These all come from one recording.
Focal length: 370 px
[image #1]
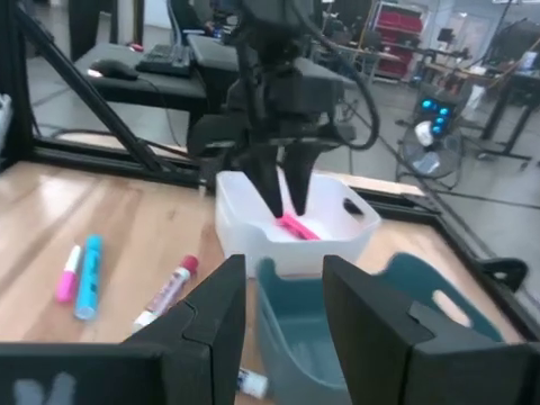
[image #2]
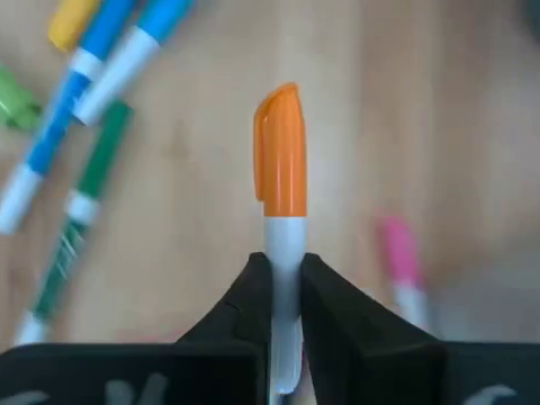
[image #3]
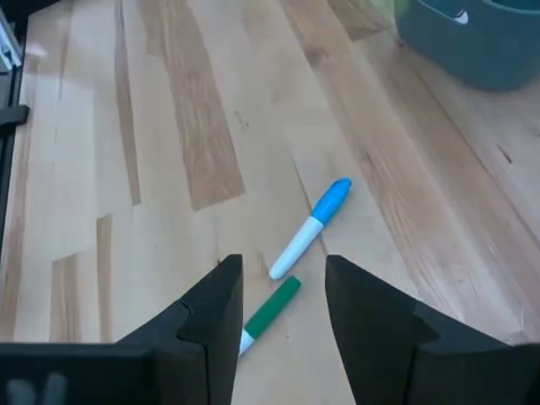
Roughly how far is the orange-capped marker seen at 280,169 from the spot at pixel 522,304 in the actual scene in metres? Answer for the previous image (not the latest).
0.20 m.
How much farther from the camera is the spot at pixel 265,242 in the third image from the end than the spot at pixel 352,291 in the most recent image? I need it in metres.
0.33 m.
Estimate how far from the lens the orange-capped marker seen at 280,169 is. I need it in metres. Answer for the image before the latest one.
0.10 m.
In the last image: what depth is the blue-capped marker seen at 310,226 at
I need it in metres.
0.25 m.
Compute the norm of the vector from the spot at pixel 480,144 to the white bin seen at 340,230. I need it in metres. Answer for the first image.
4.27 m.
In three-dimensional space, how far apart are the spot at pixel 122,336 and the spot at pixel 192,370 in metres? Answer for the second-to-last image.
0.16 m.
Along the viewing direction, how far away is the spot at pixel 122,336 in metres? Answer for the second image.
0.17 m.
